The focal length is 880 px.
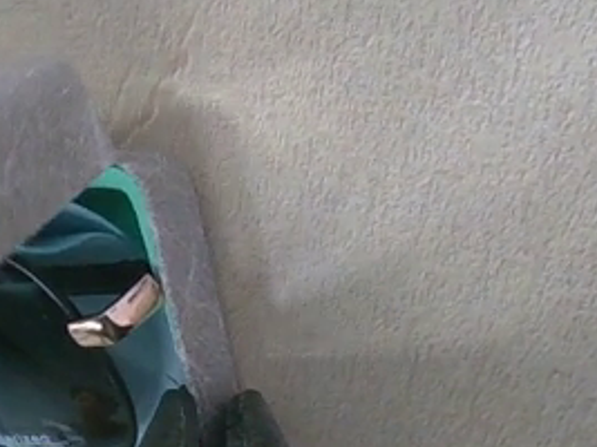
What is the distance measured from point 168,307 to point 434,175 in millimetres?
44

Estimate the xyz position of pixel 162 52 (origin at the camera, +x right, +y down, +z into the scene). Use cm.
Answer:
(-2.2, -2.8, 14.5)

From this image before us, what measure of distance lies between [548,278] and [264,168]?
1.83 inches

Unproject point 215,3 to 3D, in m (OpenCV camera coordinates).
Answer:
(-0.013, -0.034, 0.140)

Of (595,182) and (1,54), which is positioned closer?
(595,182)

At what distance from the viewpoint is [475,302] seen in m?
0.13

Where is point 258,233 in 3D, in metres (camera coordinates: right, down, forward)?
(-0.007, 0.002, 0.144)

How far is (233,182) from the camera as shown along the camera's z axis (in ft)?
0.47

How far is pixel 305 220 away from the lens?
140 mm

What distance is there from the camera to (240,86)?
0.461 ft

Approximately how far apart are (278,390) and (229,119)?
0.05 m

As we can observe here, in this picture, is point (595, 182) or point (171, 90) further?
point (171, 90)

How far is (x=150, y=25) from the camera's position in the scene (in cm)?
14.5

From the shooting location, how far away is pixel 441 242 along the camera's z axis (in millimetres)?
132

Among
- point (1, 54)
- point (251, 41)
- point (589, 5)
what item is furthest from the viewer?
point (1, 54)

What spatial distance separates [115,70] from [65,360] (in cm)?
5.0

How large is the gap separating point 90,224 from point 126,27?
36mm

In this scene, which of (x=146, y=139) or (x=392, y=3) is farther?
(x=146, y=139)

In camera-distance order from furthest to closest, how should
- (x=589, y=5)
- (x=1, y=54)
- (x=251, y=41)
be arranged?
(x=1, y=54) > (x=251, y=41) > (x=589, y=5)

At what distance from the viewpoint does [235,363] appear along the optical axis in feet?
0.49

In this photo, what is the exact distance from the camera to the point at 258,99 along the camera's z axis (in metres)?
0.14

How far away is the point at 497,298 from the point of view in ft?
0.43
